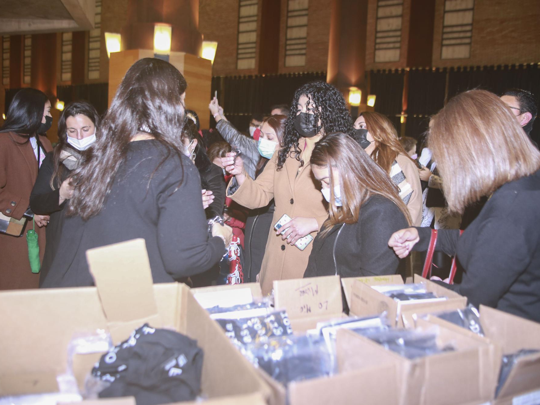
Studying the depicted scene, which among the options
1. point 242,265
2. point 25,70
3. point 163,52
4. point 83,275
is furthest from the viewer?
point 25,70

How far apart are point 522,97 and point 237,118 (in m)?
12.4

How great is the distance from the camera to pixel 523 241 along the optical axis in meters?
1.24

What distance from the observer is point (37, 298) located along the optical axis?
1017 millimetres

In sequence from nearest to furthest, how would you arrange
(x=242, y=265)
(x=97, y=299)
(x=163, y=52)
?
(x=97, y=299), (x=242, y=265), (x=163, y=52)

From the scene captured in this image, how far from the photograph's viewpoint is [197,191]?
135 cm

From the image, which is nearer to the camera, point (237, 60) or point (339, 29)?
point (339, 29)

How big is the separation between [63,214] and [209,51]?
605cm

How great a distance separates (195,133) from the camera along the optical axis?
2.85m

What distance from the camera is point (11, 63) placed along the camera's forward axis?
753 inches

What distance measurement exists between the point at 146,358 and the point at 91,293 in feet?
0.80

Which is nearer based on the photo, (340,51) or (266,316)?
(266,316)

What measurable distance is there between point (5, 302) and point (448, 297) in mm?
1166

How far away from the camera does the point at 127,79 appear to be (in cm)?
147

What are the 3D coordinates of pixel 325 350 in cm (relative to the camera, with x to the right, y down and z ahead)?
(13, 34, 101)

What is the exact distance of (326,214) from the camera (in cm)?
231

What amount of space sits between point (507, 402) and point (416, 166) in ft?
7.64

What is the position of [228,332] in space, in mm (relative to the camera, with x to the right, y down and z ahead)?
(-101, 316, 1080)

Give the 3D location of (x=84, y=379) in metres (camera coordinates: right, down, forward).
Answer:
(-0.41, 0.40, 0.99)

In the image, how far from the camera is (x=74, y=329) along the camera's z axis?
3.47 ft

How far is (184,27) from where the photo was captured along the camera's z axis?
598 centimetres

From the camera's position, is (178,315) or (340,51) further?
(340,51)

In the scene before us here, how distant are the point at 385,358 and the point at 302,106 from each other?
1.80 metres
